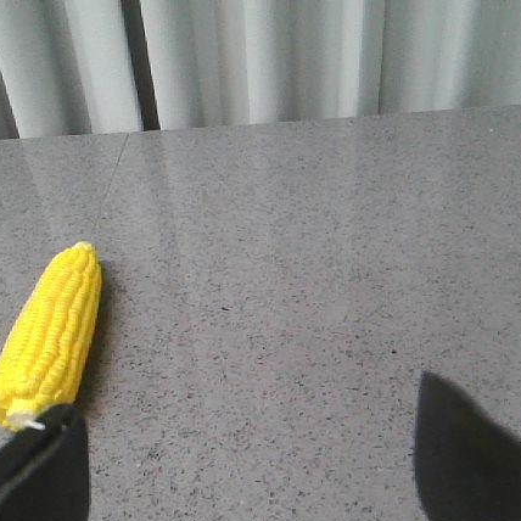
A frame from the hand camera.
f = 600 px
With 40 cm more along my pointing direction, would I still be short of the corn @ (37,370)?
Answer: Nope.
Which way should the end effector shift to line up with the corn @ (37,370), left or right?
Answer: Left.
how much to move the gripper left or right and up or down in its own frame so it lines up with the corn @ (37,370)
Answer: Left 12.0 cm, then down 9.6 cm.
